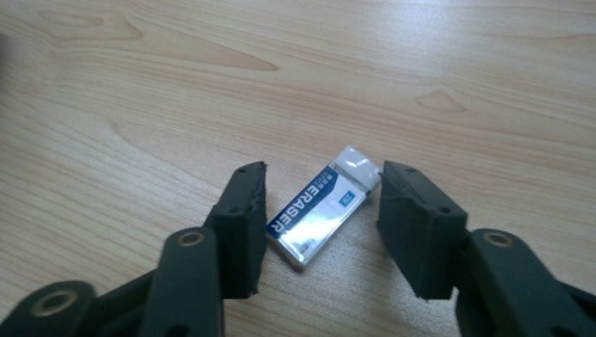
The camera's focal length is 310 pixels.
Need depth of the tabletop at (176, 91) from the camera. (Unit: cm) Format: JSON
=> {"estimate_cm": 13.6}
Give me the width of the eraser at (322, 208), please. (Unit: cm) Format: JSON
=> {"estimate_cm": 1.7}
